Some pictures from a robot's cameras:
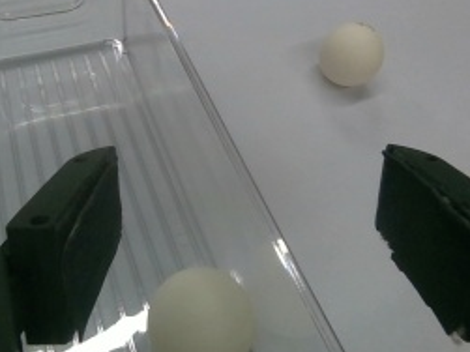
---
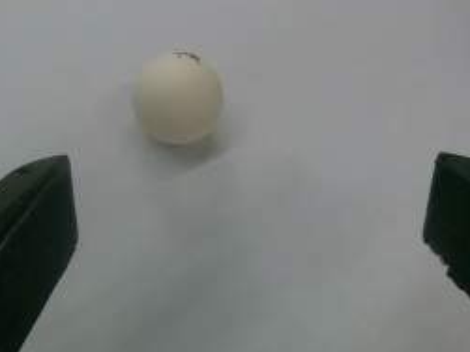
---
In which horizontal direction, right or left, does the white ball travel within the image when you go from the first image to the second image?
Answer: left
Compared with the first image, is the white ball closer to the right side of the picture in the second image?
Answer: no
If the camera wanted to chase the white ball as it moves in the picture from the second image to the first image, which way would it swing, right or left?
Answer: right
